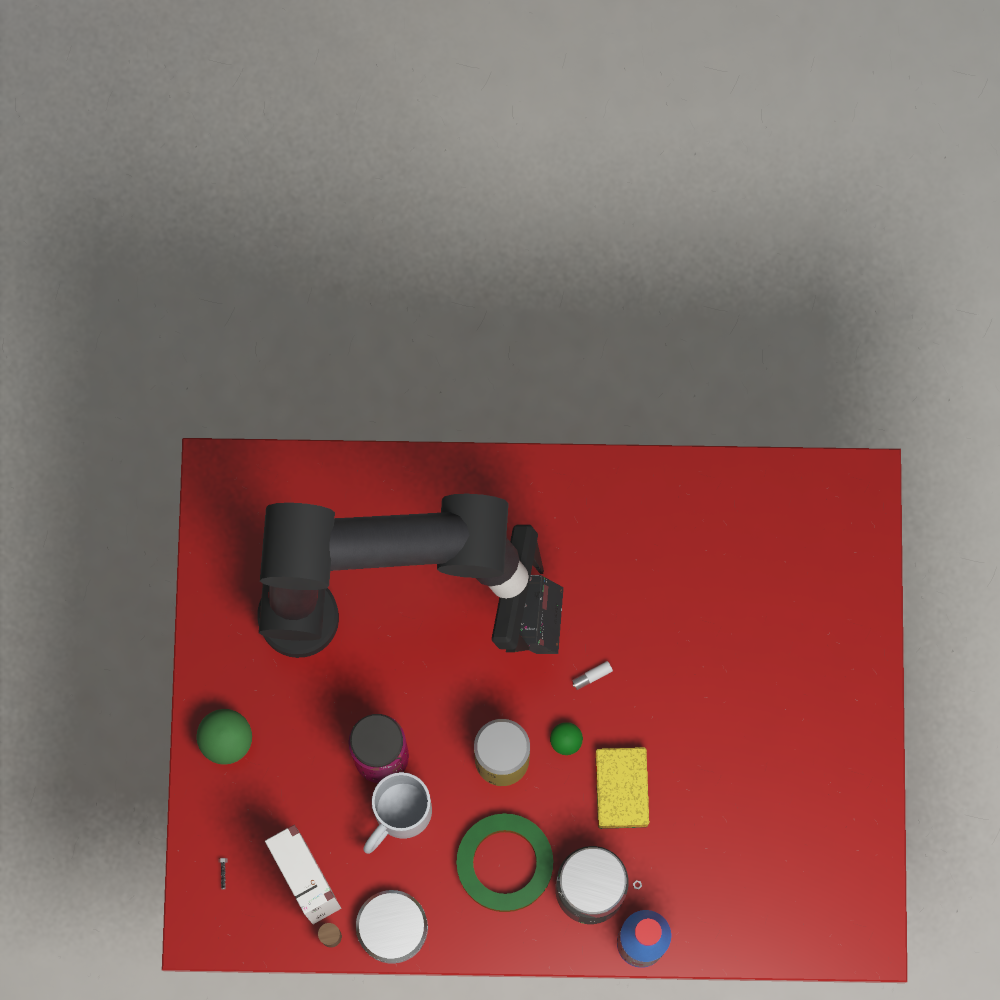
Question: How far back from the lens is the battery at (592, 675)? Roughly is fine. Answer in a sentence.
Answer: The camera is 3.7 metres from the battery at (592, 675).

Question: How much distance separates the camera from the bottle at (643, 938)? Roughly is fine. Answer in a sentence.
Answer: I'd estimate 3.5 metres.

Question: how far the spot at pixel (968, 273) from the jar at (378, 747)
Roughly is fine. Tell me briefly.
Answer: Around 1.5 metres.

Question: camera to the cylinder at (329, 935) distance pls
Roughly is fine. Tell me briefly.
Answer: Maybe 3.6 metres.

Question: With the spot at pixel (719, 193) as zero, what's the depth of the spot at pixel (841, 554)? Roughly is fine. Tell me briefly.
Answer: Just about -0.9 metres.

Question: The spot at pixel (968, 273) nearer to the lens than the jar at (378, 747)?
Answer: no

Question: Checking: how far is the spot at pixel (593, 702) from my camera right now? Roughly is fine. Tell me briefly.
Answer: Maybe 3.7 metres.

